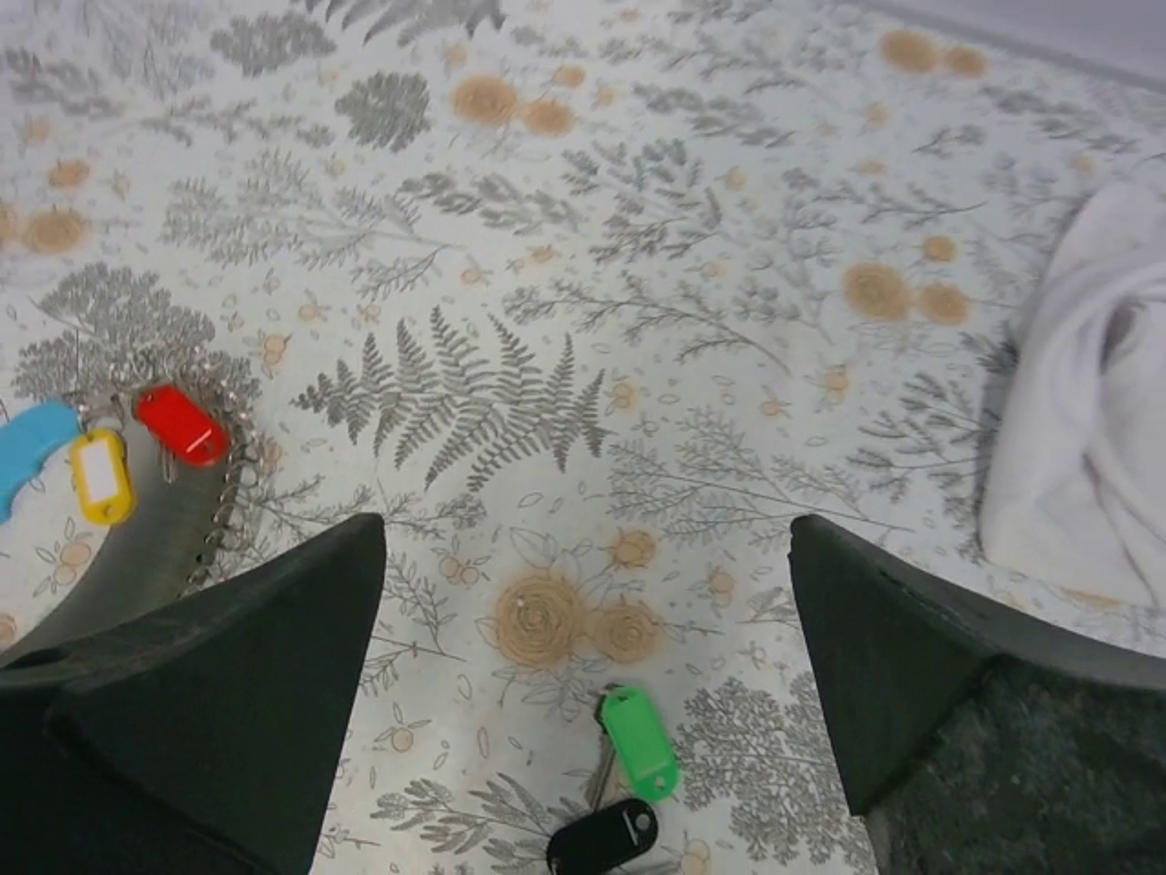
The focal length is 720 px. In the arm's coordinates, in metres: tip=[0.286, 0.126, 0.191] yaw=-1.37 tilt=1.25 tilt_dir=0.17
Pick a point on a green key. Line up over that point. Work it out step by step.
Green key: at (629, 719)
Going straight down, the gripper lands at: (562, 638)
Gap right in the picture ≈ 0.030 m
Gap up in the picture ≈ -0.035 m
Picture right, in the arm's axes = (cos(yaw), sin(yaw)) = (cos(-1.37), sin(-1.37)) = (0.199, -0.980)
Picture up, in the arm's axes = (-sin(yaw), cos(yaw)) = (0.980, 0.199)
Move = gap right * picture right + gap up * picture up = 0.030 * (0.199, -0.980) + (-0.035) * (0.980, 0.199) = (-0.028, -0.036) m
Target = tip + move = (0.286, 0.126) + (-0.028, -0.036) = (0.258, 0.090) m
Length of the move = sqrt((-0.028)^2 + (-0.036)^2) = 0.046 m
Lined up before the move (within 0.02 m)? 0.046 >= 0.02, so no
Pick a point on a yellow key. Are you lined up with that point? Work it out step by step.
Yellow key: at (106, 496)
Going straight down, the gripper lands at: (562, 638)
Gap right in the picture ≈ -0.212 m
Gap up in the picture ≈ 0.061 m
Picture right, in the arm's axes = (cos(yaw), sin(yaw)) = (cos(-1.37), sin(-1.37)) = (0.199, -0.980)
Picture up, in the arm's axes = (-sin(yaw), cos(yaw)) = (0.980, 0.199)
Move = gap right * picture right + gap up * picture up = -0.212 * (0.199, -0.980) + 0.061 * (0.980, 0.199) = (0.018, 0.220) m
Target = tip + move = (0.286, 0.126) + (0.018, 0.220) = (0.304, 0.346) m
Length of the move = sqrt(0.018^2 + 0.220^2) = 0.221 m
Lined up (within 0.02 m)? 0.221 >= 0.02, so no
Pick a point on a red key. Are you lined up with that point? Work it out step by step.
Red key: at (175, 420)
Going straight down, the gripper lands at: (562, 638)
Gap right in the picture ≈ -0.186 m
Gap up in the picture ≈ 0.098 m
Picture right, in the arm's axes = (cos(yaw), sin(yaw)) = (cos(-1.37), sin(-1.37)) = (0.199, -0.980)
Picture up, in the arm's axes = (-sin(yaw), cos(yaw)) = (0.980, 0.199)
Move = gap right * picture right + gap up * picture up = -0.186 * (0.199, -0.980) + 0.098 * (0.980, 0.199) = (0.059, 0.202) m
Target = tip + move = (0.286, 0.126) + (0.059, 0.202) = (0.345, 0.328) m
Length of the move = sqrt(0.059^2 + 0.202^2) = 0.210 m
Lined up (within 0.02 m)? 0.210 >= 0.02, so no
